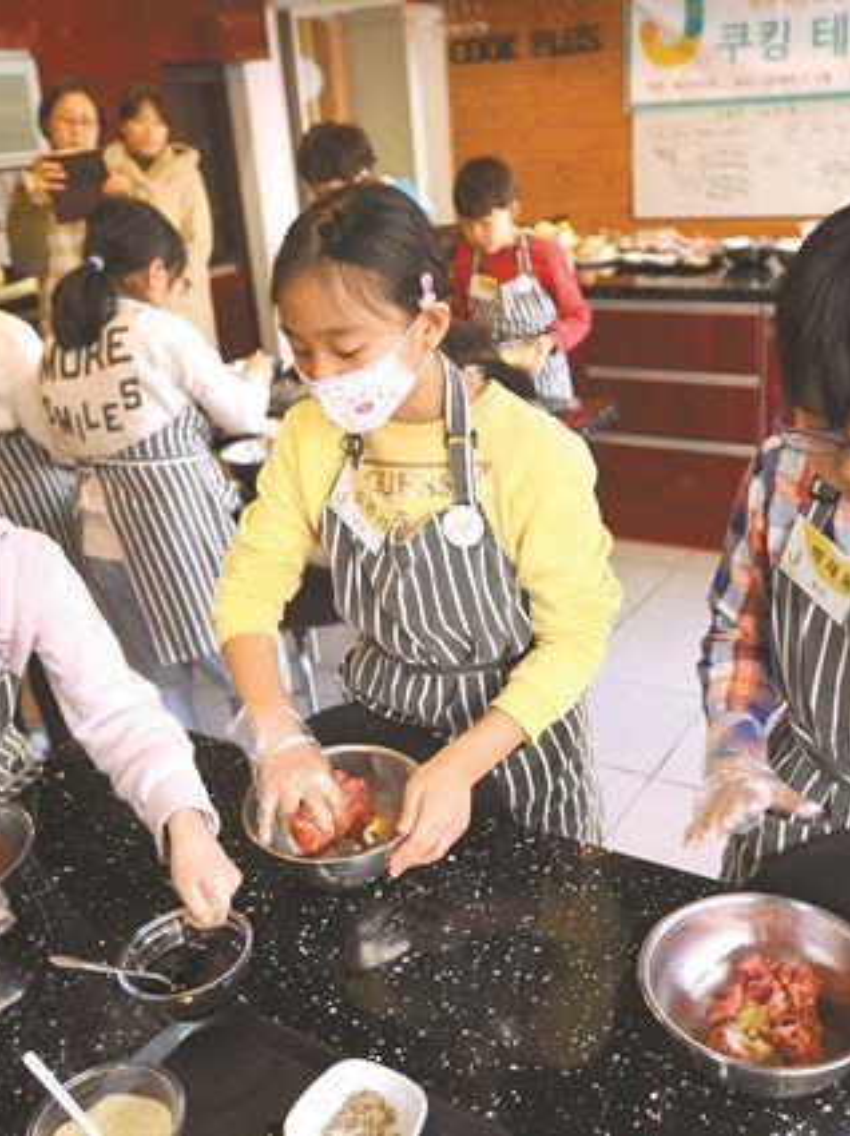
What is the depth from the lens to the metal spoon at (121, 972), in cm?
114.8
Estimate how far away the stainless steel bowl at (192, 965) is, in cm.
116.8
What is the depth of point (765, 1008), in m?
1.04
